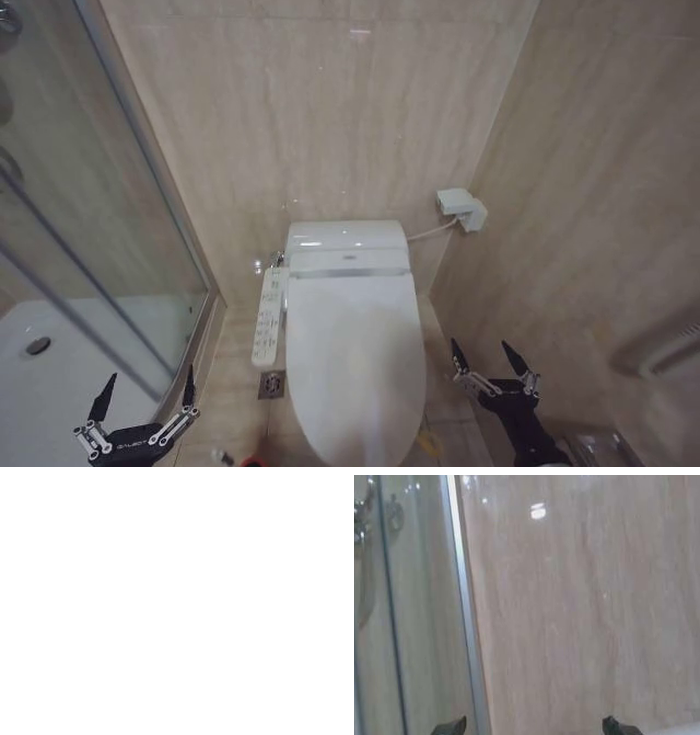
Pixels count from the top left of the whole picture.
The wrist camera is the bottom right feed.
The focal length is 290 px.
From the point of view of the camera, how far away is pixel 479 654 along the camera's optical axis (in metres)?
0.869

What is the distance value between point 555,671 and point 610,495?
0.431 meters

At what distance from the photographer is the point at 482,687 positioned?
84.5 centimetres

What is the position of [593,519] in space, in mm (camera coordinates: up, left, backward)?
(192, -201, -890)

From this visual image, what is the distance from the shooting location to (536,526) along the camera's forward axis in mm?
914

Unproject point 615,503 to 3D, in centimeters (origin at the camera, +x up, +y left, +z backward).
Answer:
(22.6, -26.5, -88.3)

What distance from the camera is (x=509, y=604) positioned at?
908 mm

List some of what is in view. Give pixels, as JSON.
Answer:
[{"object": "glass shower door", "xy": [372, 597]}]

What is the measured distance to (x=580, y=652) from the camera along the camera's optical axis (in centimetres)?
84.5

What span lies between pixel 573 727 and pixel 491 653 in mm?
299

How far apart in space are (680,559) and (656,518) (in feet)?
0.370

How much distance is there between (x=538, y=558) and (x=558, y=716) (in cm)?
36.7

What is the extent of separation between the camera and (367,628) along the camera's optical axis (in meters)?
0.923

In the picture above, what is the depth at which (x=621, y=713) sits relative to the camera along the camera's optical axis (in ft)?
2.633

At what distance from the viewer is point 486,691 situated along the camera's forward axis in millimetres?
866
